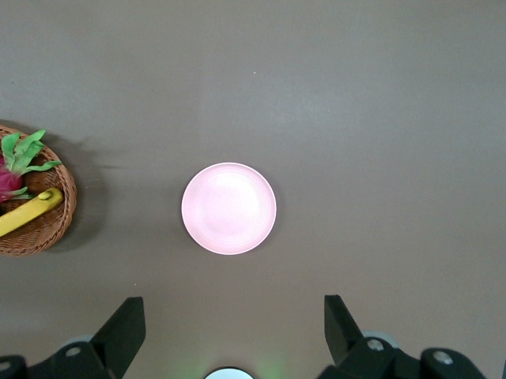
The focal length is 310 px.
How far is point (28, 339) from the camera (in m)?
0.692
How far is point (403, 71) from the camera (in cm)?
62.6
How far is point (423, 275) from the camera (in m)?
0.695
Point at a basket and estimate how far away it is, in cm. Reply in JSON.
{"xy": [48, 221], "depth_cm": 62.8}
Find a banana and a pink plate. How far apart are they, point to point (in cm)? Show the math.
Banana: pixel (31, 213), depth ≈ 58.7 cm
Pink plate: pixel (228, 208), depth ≈ 65.2 cm
Offset in the image plane ≈ 37.8 cm
Depth offset = 65.2 - 58.7 = 6.5 cm
Distance = sqrt(offset in the image plane^2 + depth offset^2) = sqrt(37.8^2 + 6.5^2) = 38.4 cm
